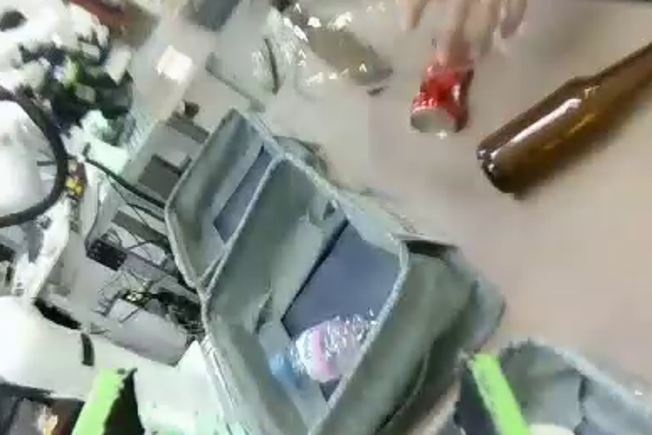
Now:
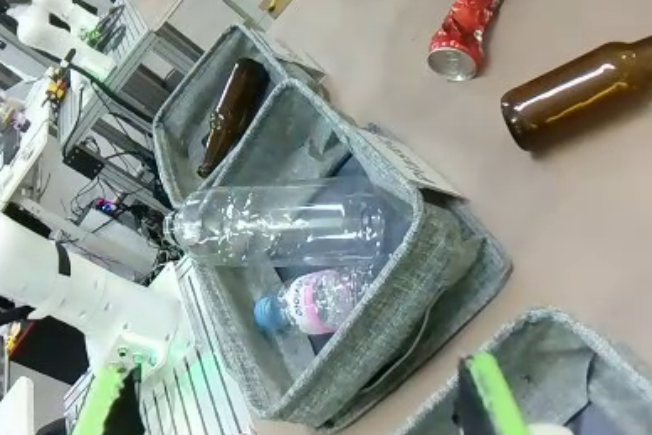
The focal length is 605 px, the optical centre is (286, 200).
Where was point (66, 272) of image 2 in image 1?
[90, 359]
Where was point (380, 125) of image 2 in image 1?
[375, 188]
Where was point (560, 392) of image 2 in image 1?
[555, 413]
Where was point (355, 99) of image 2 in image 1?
[349, 167]
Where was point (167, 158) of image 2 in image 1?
[180, 241]
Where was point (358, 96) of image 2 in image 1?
[352, 164]
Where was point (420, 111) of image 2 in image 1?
[410, 171]
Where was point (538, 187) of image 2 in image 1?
[522, 226]
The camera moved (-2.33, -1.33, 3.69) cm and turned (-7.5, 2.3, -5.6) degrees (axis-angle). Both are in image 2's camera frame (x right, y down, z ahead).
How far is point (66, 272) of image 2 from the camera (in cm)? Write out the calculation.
Match in image 1: (90, 359)
Lens distortion: too large to triangulate
Estimated depth ≈ 92.3 cm
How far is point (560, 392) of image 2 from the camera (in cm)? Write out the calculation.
Match in image 1: (555, 413)
Lens distortion: too large to triangulate
Estimated depth ≈ 35.9 cm
